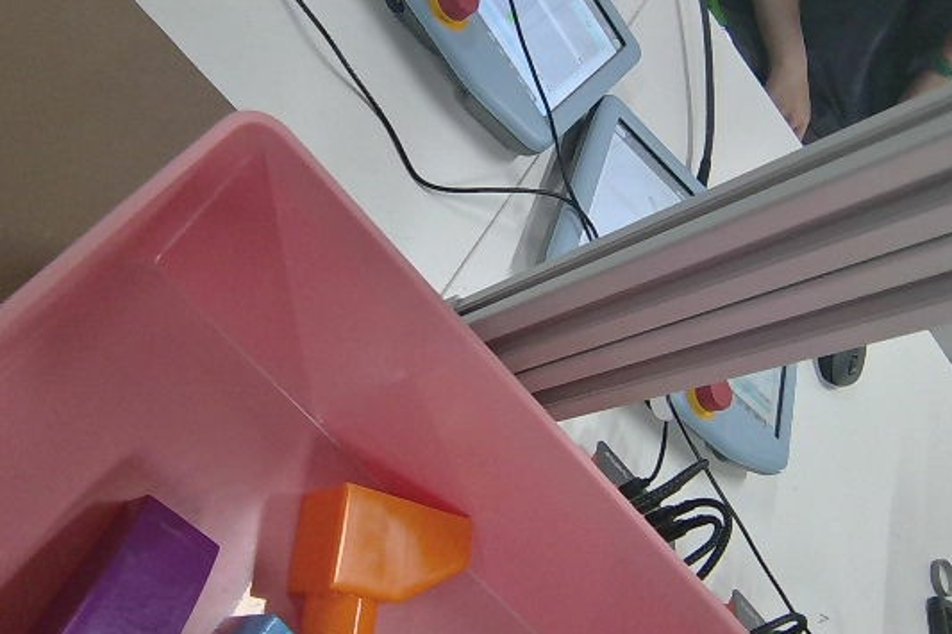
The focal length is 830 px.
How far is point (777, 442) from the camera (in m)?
0.717
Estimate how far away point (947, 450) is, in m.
1.048
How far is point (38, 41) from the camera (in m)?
0.316
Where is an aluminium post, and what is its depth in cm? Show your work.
Position in the image: (758, 261)
Opposite edges: (748, 175), (827, 352)
Size in pixels = sqrt((827 - 748)^2 + (352 - 175)^2) = 194 px
Actual size: about 6.5 cm
Depth = focal length * actual size / size in pixels = 830 * 6.5 / 194 = 27.8 cm
